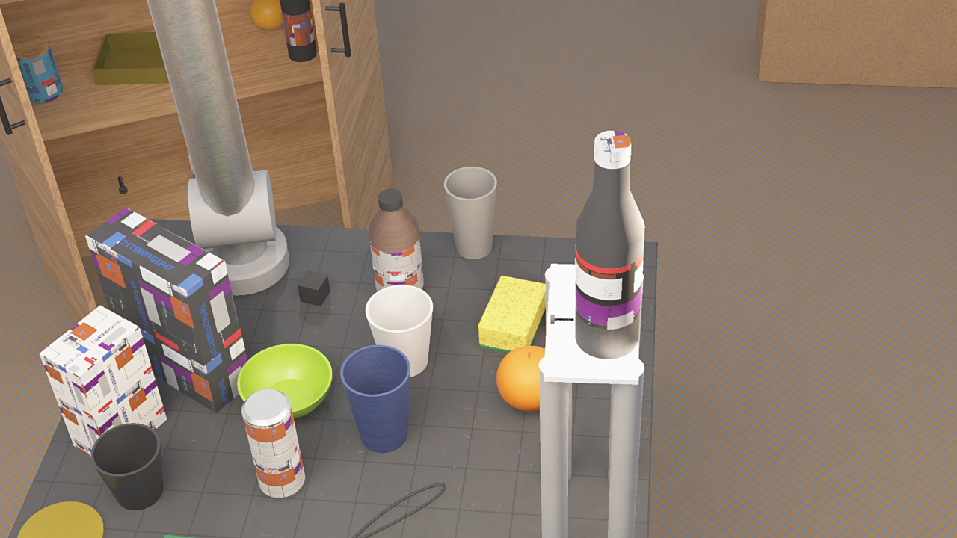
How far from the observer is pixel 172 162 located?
3.183m

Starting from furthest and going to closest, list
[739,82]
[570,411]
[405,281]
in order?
[739,82]
[405,281]
[570,411]

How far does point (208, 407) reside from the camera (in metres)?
1.667

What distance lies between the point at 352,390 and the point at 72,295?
1.377 m

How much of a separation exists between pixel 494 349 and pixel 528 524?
268mm

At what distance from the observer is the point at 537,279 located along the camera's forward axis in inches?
71.44

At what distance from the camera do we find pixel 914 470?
96.86 inches

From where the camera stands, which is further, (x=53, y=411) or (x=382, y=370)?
(x=53, y=411)

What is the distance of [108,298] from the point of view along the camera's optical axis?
1.664 metres

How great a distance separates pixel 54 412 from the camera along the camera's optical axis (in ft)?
8.686

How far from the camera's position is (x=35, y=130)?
231.7 cm

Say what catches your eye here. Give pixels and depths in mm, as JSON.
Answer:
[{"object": "bottle", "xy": [608, 255], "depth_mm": 1183}, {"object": "cup", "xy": [472, 210], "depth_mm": 1778}]

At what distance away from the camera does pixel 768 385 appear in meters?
2.624

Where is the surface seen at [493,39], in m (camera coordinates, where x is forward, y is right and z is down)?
(3.528, 0.039, -0.589)

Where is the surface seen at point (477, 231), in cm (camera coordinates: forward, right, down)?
(180.8, -0.1, -5.0)

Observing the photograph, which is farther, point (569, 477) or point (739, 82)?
point (739, 82)

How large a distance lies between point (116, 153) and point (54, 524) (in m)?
1.755

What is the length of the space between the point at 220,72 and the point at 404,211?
29.1 cm
